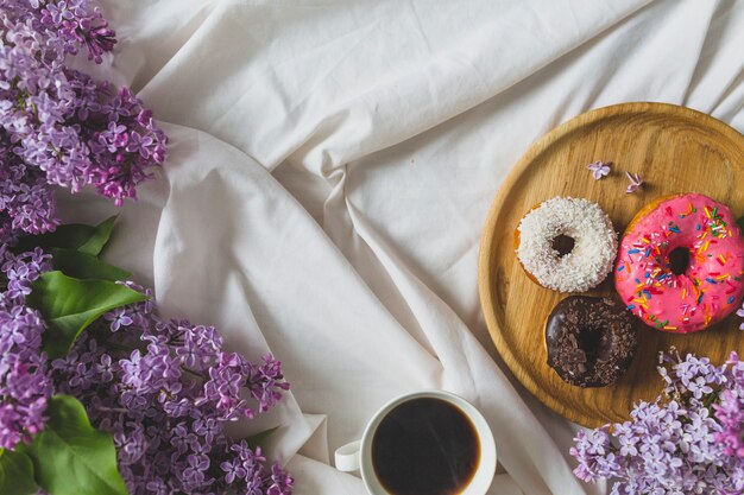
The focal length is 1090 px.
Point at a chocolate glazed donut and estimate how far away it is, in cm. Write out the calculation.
Pixel: (590, 340)
Edges: (565, 299), (615, 380)
Span in pixels = sqrt((615 - 565)^2 + (380 - 299)^2) = 95 px
Actual span: about 6.3 cm
Distance = focal length * actual span / span in pixels = 1090 * 6.3 / 95 = 72.3 cm
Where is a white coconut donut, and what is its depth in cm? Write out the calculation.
Pixel: (584, 248)
Edges: (518, 229), (613, 256)
Span in pixels = sqrt((613 - 518)^2 + (256 - 229)^2) = 99 px
Actual span: about 6.6 cm
Distance = focal length * actual span / span in pixels = 1090 * 6.6 / 99 = 72.7 cm
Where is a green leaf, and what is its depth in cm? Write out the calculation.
Pixel: (74, 306)
Edges: (44, 316), (139, 292)
Span in pixels = sqrt((139 - 44)^2 + (316 - 292)^2) = 98 px
Actual span: about 6.0 cm
Distance = focal length * actual span / span in pixels = 1090 * 6.0 / 98 = 66.7 cm
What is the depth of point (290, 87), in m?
0.744
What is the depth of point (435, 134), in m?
0.761
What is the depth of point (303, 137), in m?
0.738
